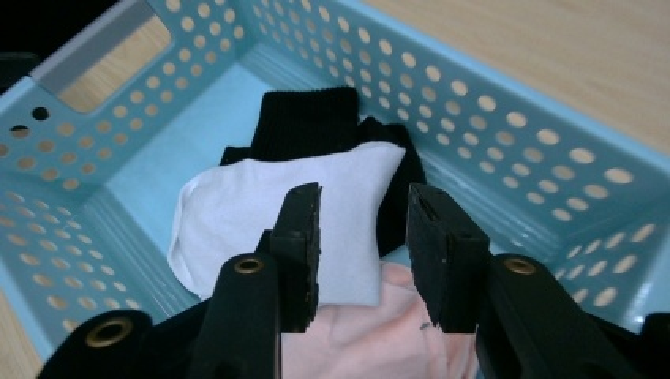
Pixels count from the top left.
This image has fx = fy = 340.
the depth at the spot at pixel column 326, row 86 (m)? 0.257
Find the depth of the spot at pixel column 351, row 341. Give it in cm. 17.6
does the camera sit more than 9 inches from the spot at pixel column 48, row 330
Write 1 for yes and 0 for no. 0
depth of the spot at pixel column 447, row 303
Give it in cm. 7.5
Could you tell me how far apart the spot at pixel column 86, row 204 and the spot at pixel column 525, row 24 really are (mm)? 357
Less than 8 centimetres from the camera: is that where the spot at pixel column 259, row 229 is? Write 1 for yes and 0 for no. 0
